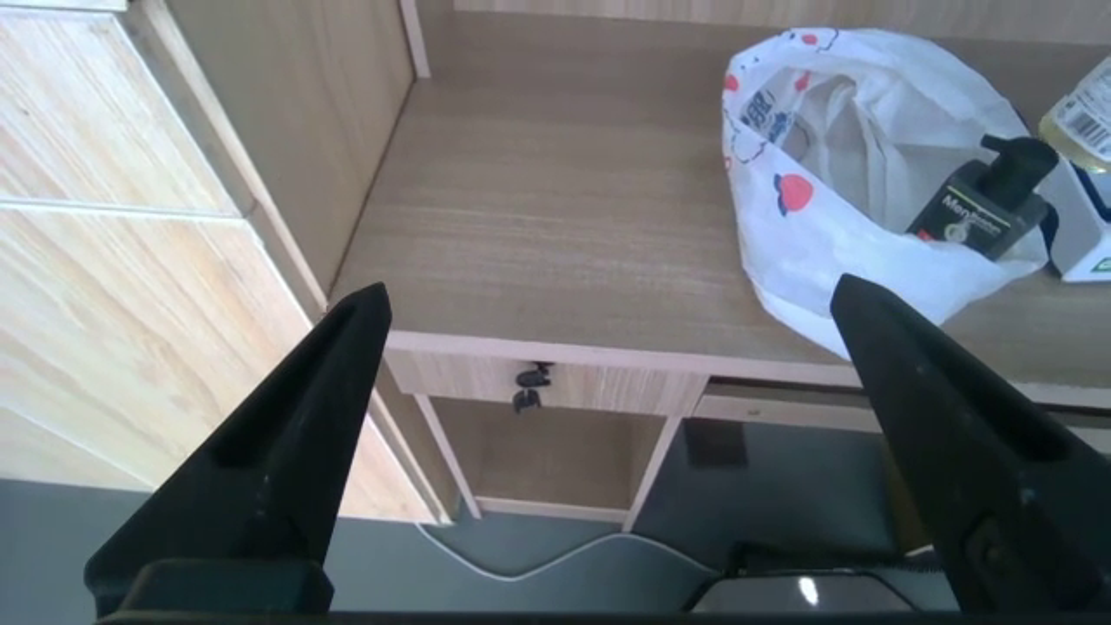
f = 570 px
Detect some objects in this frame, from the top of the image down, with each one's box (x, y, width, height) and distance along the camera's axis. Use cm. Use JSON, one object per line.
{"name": "black pump bottle", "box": [908, 135, 151, 125], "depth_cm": 40.3}
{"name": "white box", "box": [1038, 160, 73, 123], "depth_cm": 46.2}

